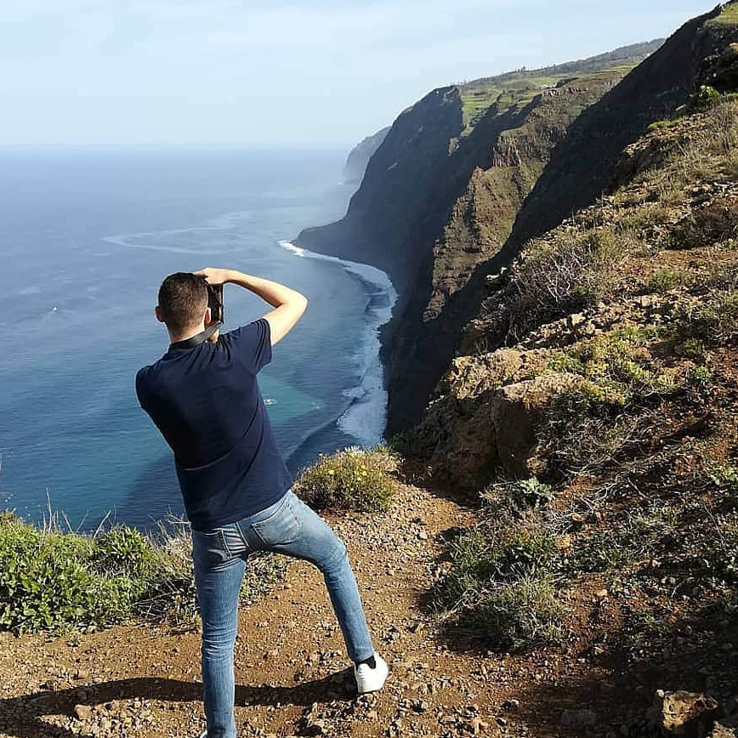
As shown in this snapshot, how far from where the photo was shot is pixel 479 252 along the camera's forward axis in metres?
53.4

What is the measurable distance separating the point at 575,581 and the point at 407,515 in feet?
5.95

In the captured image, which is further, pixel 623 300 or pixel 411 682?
pixel 623 300

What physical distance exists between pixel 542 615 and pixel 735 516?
48.0 inches

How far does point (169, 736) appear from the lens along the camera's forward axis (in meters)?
3.69

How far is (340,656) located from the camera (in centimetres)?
414

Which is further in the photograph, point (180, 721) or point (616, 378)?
point (616, 378)

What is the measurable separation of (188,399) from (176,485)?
34.4 m

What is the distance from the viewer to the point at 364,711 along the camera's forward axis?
11.9ft

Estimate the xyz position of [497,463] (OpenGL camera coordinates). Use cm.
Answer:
(105, -77, -620)

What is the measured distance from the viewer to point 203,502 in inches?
123

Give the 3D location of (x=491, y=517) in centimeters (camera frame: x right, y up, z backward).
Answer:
(88, -107, -546)

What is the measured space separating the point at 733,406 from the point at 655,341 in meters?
1.29

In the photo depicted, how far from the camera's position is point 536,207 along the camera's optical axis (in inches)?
1441

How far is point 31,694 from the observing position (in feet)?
13.6

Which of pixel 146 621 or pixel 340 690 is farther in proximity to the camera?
pixel 146 621

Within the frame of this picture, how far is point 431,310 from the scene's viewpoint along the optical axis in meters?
49.3

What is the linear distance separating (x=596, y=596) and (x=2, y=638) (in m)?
3.65

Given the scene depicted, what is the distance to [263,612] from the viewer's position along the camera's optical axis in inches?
185

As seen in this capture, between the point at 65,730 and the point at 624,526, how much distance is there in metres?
3.34

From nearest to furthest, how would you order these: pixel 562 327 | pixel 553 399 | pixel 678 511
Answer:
pixel 678 511
pixel 553 399
pixel 562 327

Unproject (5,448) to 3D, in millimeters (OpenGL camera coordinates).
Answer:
(-19577, -4281, -39873)

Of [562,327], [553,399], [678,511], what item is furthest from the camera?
[562,327]
